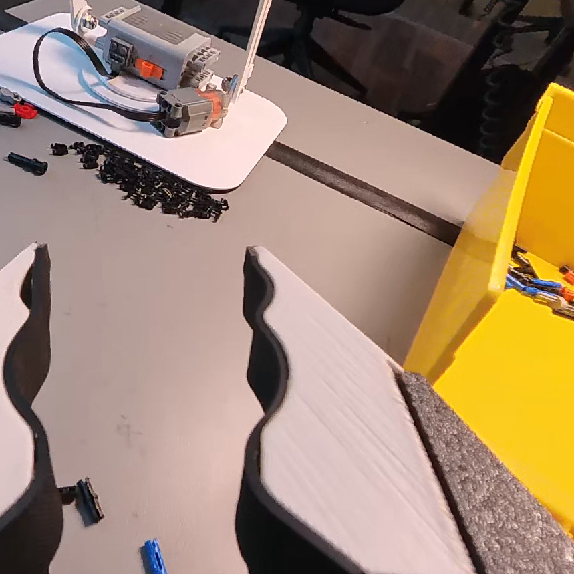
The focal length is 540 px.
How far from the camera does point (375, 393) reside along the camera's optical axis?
9.4cm

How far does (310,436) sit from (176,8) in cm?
220.1

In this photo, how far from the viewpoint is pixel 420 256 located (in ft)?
1.313

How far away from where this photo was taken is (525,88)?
1796 mm

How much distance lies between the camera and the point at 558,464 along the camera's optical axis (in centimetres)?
30.3

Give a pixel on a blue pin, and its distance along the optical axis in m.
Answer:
(158,573), 0.175 m

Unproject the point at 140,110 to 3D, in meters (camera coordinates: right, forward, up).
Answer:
(-0.108, 0.375, 0.126)

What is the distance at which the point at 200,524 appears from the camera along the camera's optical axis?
20.0 cm

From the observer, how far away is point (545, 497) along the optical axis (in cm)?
20.8

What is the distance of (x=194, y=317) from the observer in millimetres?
274

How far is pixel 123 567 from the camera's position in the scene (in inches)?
6.92

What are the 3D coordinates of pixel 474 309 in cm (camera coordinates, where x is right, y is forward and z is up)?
(5.6, 19.6, -0.8)

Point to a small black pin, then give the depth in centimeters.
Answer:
[87,500], 18.1 centimeters

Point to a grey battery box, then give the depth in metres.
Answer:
(156,53), 0.385 metres
